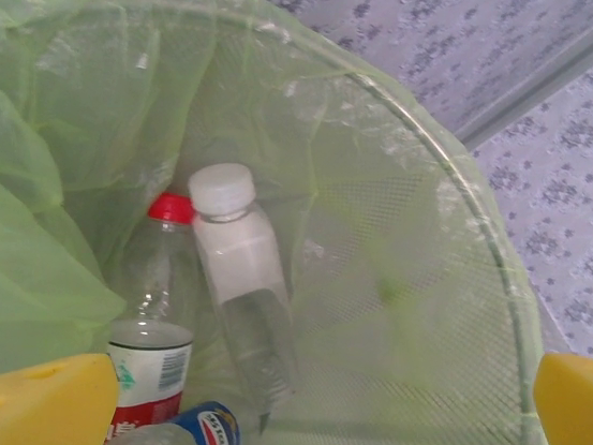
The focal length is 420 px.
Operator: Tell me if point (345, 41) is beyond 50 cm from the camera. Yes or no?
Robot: no
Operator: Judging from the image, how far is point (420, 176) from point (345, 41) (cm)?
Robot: Approximately 11.2 cm.
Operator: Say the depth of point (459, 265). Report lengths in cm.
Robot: Approximately 21.8 cm.
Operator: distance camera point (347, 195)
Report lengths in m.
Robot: Estimated at 0.258 m.
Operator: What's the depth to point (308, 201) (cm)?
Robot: 27.9 cm or so.
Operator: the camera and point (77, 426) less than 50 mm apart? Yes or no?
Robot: no
